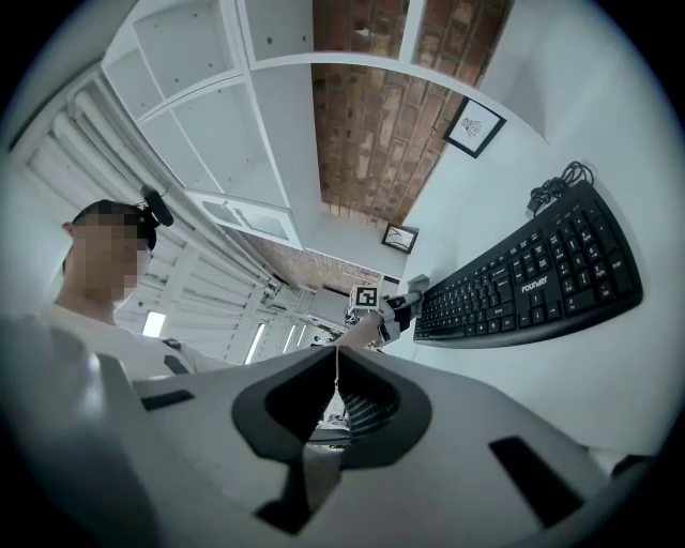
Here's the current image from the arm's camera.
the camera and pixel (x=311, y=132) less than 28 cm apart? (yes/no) no
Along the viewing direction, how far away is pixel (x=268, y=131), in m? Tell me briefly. Pixel (x=268, y=131) sits 0.272 m from the camera.
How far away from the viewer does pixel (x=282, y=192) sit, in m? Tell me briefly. In camera coordinates, pixel (x=282, y=192) has a depth of 0.450 m.
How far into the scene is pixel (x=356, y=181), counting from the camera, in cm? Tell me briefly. Pixel (x=356, y=181) is at a depth of 68.4 cm.
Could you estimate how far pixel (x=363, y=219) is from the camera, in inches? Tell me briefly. Seen from the camera, pixel (x=363, y=219) lies at a depth of 36.5 in.
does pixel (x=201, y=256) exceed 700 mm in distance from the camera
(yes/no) yes
